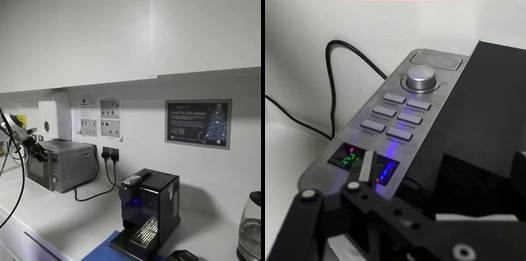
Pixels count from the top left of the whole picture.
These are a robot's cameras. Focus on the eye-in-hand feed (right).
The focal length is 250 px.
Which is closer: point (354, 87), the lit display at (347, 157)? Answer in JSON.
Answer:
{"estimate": "lit display at (347, 157)"}
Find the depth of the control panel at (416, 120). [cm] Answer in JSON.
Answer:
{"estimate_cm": 23.2}
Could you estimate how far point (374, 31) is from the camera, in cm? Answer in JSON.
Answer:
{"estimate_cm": 36.8}
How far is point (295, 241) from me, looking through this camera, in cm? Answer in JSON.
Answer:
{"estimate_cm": 8.1}
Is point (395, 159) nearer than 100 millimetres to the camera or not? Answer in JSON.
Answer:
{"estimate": false}
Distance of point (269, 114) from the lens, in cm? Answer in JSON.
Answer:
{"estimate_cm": 71.3}
